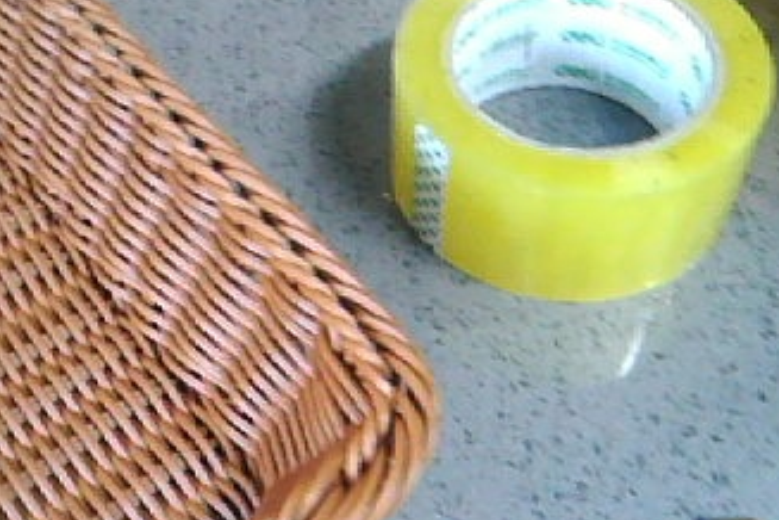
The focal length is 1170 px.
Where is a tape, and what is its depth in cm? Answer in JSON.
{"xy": [561, 223], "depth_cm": 33.1}
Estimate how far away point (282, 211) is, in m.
0.291
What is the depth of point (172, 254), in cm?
31.8
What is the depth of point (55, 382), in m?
0.325
